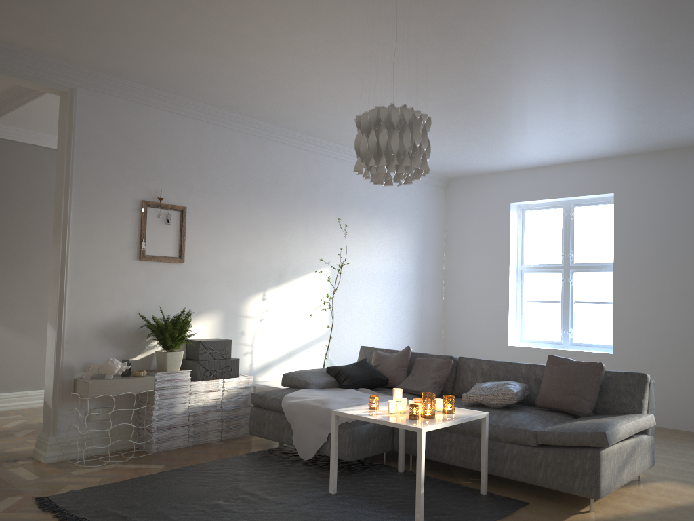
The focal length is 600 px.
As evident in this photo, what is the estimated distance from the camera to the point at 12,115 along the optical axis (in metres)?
5.54

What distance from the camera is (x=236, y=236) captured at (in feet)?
17.7

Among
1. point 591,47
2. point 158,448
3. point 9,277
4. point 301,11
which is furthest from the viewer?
point 9,277

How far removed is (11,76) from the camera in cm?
403

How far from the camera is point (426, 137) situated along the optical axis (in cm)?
268

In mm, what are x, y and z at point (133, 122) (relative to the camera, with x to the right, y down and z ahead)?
(-1655, -1145, 4667)

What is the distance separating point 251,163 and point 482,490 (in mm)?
3411

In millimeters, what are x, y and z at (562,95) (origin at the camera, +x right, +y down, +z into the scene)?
(1644, -1333, 4591)

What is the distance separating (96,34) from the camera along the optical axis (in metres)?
3.75

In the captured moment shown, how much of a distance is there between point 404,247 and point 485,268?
107cm

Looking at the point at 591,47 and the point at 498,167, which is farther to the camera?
the point at 498,167

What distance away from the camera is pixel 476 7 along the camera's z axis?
10.7 ft

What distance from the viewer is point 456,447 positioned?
401cm

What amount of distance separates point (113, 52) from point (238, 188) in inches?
65.6

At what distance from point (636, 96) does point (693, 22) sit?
1.23 m

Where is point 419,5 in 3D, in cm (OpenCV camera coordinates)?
(39, -143, 326)

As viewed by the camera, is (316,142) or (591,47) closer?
(591,47)

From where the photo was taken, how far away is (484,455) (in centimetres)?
372

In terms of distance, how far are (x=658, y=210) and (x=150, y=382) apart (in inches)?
202

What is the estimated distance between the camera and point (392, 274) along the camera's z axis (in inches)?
277

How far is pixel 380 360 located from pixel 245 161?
85.4 inches

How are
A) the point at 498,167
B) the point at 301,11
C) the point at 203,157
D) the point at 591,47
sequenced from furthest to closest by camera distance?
the point at 498,167 > the point at 203,157 > the point at 591,47 > the point at 301,11

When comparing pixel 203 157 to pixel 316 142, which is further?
pixel 316 142
